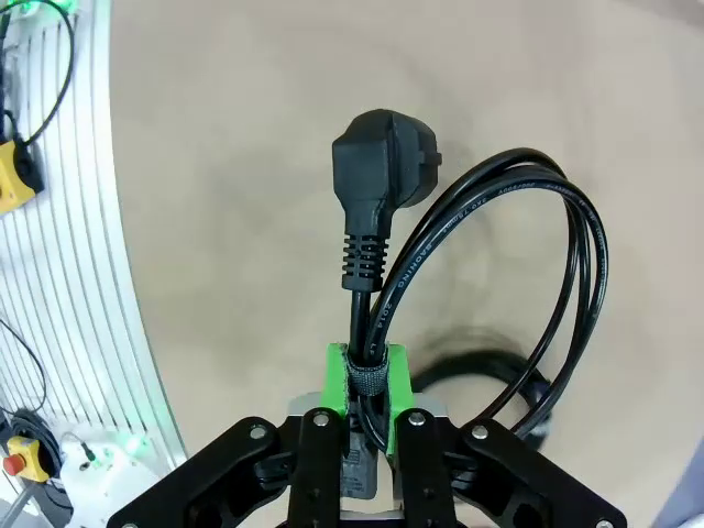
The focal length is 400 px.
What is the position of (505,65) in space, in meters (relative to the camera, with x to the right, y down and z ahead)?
(0.098, -0.132, 0.220)

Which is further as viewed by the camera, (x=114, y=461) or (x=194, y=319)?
(x=114, y=461)

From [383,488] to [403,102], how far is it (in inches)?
12.36

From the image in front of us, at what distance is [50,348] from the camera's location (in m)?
0.48

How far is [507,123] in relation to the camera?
0.760 feet

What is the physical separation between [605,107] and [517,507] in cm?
26.1

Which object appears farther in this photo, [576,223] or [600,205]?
[600,205]

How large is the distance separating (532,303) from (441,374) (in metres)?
0.09

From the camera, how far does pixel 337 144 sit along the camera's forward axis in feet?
0.40

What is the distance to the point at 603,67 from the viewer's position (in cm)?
21.4

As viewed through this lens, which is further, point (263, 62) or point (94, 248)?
point (94, 248)

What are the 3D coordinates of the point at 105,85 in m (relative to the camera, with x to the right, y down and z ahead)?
(-0.286, -0.213, 0.360)

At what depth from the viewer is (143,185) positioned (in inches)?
9.89

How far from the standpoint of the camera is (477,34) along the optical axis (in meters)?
0.21

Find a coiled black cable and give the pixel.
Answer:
[495, 275]

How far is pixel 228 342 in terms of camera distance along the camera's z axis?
0.939ft

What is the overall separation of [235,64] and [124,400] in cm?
49.4

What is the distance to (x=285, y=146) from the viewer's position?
0.793 ft
